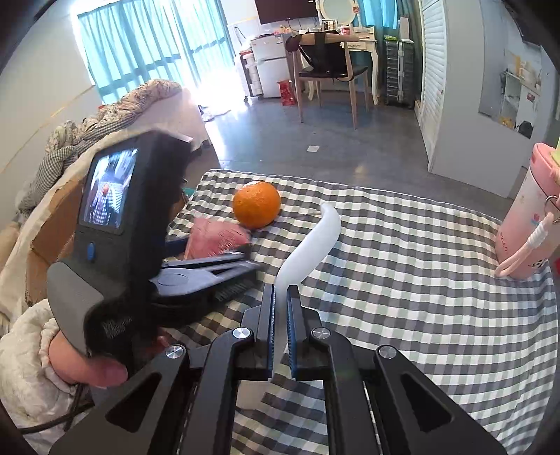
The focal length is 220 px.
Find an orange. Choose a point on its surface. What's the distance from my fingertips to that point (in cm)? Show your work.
Where the fingertips would meet: at (281, 294), depth ≈ 12.9 cm
Orange: at (257, 201), depth ≈ 22.8 cm
Forward = object depth - fingertip depth = 22.8 - 12.9 = 9.9 cm
Right of the fingertips ≈ -2.4 cm
Down from the fingertips ≈ -7.2 cm
Straight-line distance = sqrt(forward^2 + right^2 + down^2) = sqrt(9.9^2 + (-2.4)^2 + (-7.2)^2) = 12.5 cm
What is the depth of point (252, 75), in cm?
203.2
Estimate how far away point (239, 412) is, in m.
0.130
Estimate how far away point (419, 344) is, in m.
0.136
